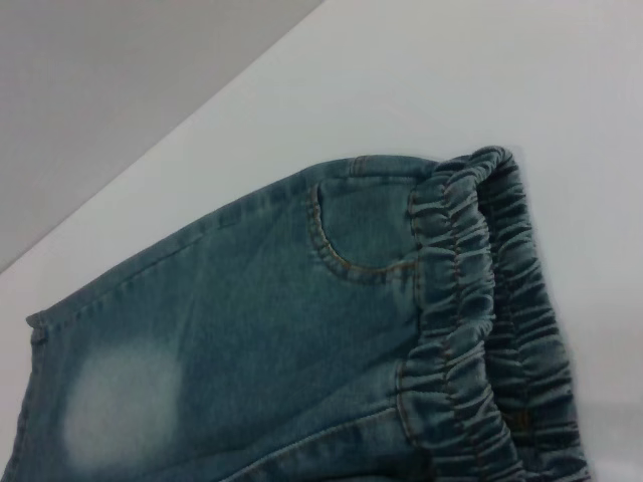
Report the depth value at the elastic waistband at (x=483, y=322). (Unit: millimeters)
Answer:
283mm
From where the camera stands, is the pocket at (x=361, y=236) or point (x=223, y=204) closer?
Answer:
The pocket at (x=361, y=236)
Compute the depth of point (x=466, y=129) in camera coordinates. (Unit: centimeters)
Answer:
34.9cm
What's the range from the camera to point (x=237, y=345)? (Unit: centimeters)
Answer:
41.9cm
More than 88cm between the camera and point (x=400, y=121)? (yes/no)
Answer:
No
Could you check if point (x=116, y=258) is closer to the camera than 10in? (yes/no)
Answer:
No
